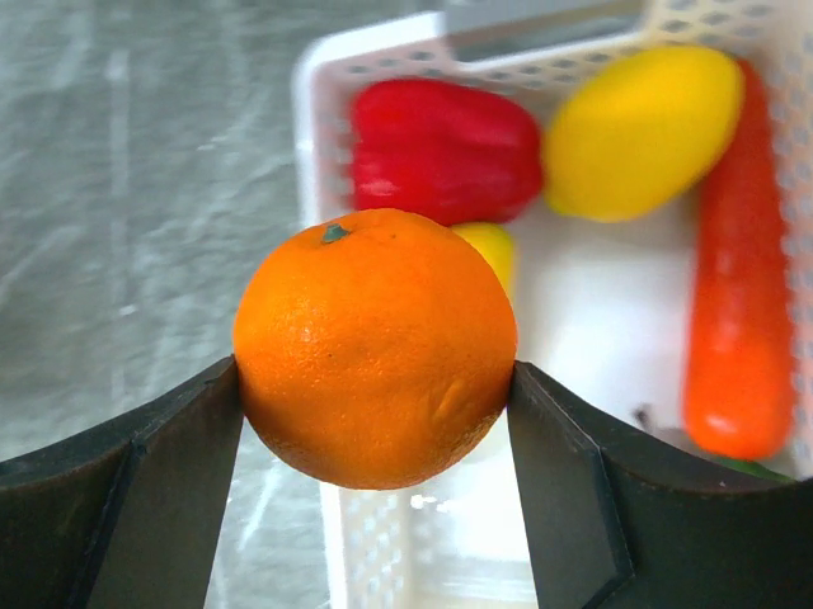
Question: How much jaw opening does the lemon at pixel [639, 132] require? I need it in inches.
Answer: about 2.4 inches

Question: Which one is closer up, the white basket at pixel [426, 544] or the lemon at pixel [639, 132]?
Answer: the lemon

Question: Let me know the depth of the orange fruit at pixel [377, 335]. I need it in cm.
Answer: about 11.8 centimetres

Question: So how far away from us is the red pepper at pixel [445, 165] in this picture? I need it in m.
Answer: about 0.242 metres

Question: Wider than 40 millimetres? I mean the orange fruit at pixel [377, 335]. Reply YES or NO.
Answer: YES

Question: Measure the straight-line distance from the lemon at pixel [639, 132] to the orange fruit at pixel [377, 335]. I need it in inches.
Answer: about 6.4 inches

